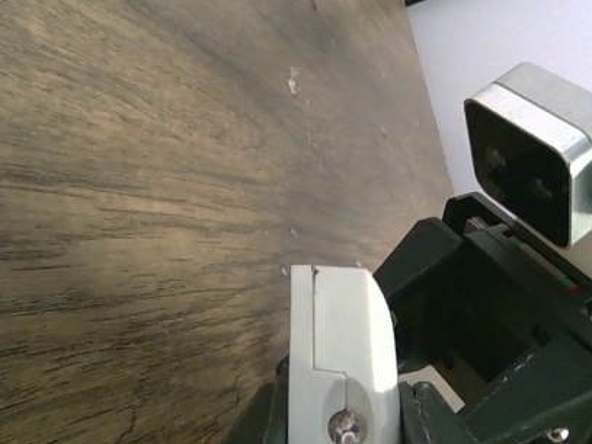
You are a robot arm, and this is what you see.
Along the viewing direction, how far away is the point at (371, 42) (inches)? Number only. 19.7
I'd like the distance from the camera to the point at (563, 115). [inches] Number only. 5.7
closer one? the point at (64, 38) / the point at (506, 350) point at (64, 38)
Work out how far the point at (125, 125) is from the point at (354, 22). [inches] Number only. 13.5
